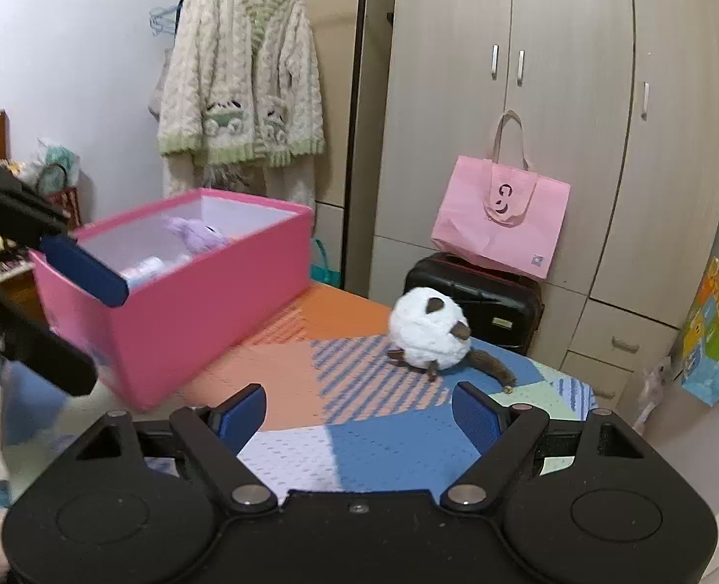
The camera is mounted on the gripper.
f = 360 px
how far the surface at [318, 145] from the surface at [671, 335]
[centimeters]
129.2 centimeters
Distance between the surface at [261, 122] and the surface at [471, 120] please
[centimeters]
63.1 centimeters
If you stretched a string from the surface at [252, 360] straight to the surface at [451, 513], how long would it be? [centimeters]
32.0 centimeters
How far away does the surface at [671, 335] sit from the point where this was shot? [centimeters]
80.1 centimeters
Please identify which of the surface at [451, 513] and the surface at [471, 120] is nearest the camera.
the surface at [451, 513]
depth check: the surface at [252, 360] vs the surface at [318, 145], which is farther
the surface at [318, 145]
Guess how far the surface at [261, 122] is from the lens. [centimeters]
103.4 centimeters
How far off is the surface at [108, 71] from whoever took this picture? [centimeters]
102.0 centimeters
